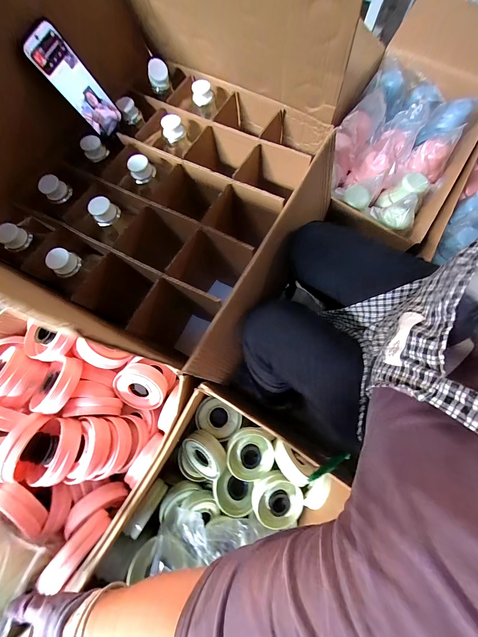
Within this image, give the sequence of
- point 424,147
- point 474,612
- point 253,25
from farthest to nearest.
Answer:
point 424,147
point 253,25
point 474,612

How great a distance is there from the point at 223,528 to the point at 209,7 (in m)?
1.122

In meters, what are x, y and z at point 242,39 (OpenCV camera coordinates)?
(0.007, -0.540, 0.432)

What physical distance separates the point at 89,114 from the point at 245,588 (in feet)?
2.493

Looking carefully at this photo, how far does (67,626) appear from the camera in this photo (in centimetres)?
29.4

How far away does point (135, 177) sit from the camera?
18.55 inches

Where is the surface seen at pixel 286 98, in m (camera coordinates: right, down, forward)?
(0.135, -0.626, 0.635)

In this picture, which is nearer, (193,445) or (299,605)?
(299,605)

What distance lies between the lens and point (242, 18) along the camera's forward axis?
0.363 meters

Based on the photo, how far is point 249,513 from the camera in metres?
0.627

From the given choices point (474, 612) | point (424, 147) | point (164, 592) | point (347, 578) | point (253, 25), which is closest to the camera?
point (474, 612)

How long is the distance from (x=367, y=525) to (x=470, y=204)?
0.940 metres

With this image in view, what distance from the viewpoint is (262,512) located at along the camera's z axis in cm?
61.8

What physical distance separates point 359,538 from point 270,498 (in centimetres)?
57.5

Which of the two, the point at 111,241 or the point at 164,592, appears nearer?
the point at 164,592

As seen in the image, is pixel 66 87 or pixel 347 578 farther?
pixel 66 87

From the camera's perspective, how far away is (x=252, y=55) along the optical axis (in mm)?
472

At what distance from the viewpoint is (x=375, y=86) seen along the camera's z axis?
930 millimetres

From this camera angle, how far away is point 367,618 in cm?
12.6

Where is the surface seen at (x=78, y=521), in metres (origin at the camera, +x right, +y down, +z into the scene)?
(-0.365, 0.460, 0.508)

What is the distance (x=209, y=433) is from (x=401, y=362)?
57.4 centimetres

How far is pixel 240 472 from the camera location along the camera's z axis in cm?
64.7

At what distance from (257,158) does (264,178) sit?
7.0cm
